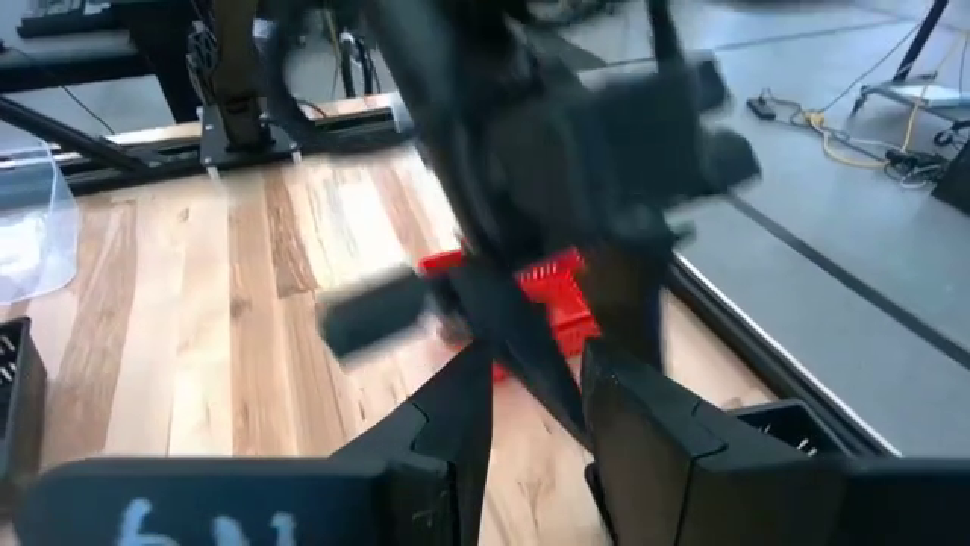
Input: Is the TCP nearer the red basket at (x=547, y=281) or the black basket at (x=21, y=364)?
Output: the red basket
